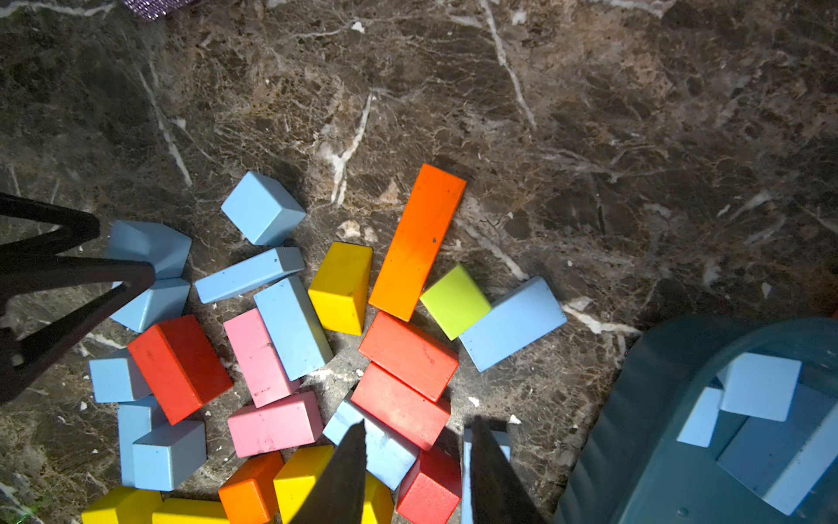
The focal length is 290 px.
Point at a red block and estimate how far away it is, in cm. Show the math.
Location: (173, 352)
Opposite edges: (156, 324), (202, 405)
Size in pixels = sqrt((202 - 156)^2 + (405 - 324)^2) = 93 px
Real size ≈ 5.9 cm
Depth = focal length * real size / size in pixels = 290 * 5.9 / 93 = 18.4 cm
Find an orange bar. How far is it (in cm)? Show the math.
Location: (437, 188)
Opposite edges: (395, 234), (438, 251)
Size in pixels = sqrt((438 - 395)^2 + (251 - 234)^2) = 46 px
Real size ≈ 2.8 cm
Depth = focal length * real size / size in pixels = 290 * 2.8 / 46 = 17.7 cm
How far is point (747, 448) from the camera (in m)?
0.17
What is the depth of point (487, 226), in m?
0.19
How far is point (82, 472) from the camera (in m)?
0.24
